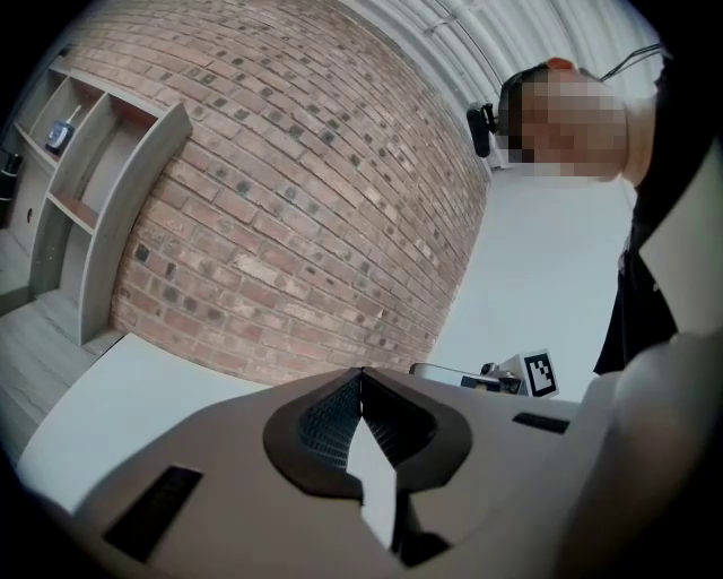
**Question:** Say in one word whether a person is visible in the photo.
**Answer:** Yes

**Question:** Estimate the distance that separates the point at (x=437, y=412) and the point at (x=223, y=174). Report lengths in millimetres.
**Answer:** 587 millimetres.

**Question:** Compute the depth of the brick wall at (x=281, y=205) in camera coordinates. Report lengths in millimetres.
**Answer:** 431 millimetres.

**Question:** I'd like to know the distance between the brick wall at (x=281, y=205) and the point at (x=241, y=291). Report lengths in millimetres.
**Answer:** 265 millimetres.

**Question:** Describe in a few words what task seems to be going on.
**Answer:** Operating or testing a gripper; exact task unclear

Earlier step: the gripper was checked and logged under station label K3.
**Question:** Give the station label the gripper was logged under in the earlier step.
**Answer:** Station label K3

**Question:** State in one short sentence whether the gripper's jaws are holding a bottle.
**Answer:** No, there is no bottle in the gripper's jaws.

**Question:** what's the real distance the point at (x=206, y=217) to the point at (x=465, y=296)
Report lengths in millimetres.
**Answer:** 1262 millimetres.

